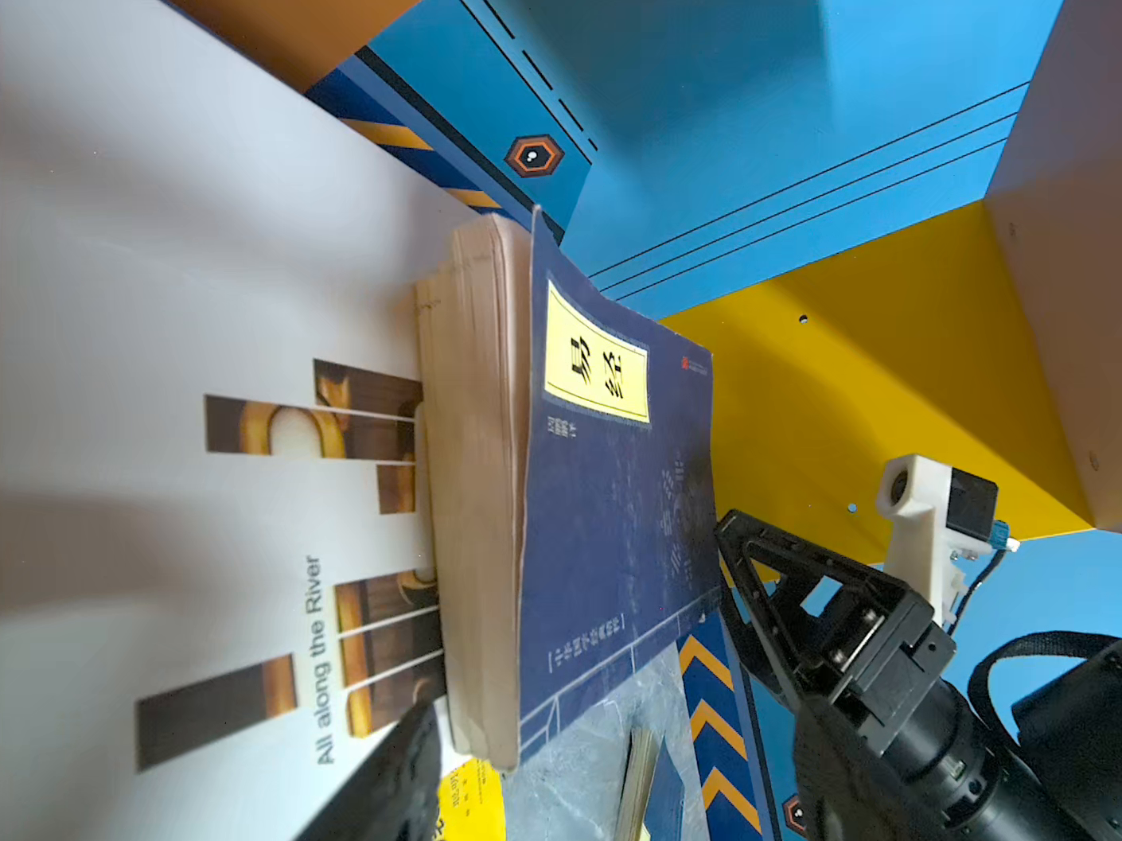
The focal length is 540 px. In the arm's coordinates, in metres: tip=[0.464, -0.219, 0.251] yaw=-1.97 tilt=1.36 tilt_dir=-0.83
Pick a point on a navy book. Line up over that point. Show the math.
Navy book: at (622, 574)
Going straight down, the gripper lands at: (348, 760)
Error right in the image ≈ 0.072 m
Error up in the image ≈ 0.059 m
Image right, in the arm's axes = (cos(yaw), sin(yaw)) = (cos(-1.97), sin(-1.97)) = (-0.389, -0.921)
Image up, in the arm's axes = (-sin(yaw), cos(yaw)) = (0.921, -0.389)
Move = error right × image right + error up × image up = 0.072 × (-0.389, -0.921) + 0.059 × (0.921, -0.389) = (0.026, -0.089) m
New position = tip + move = (0.464, -0.219) + (0.026, -0.089) = (0.490, -0.308) m
Length of the move = √(0.026² + (-0.089)²) = 0.093 m
Already lined up (within 0.02 m)? 0.093 ≥ 0.02, so no
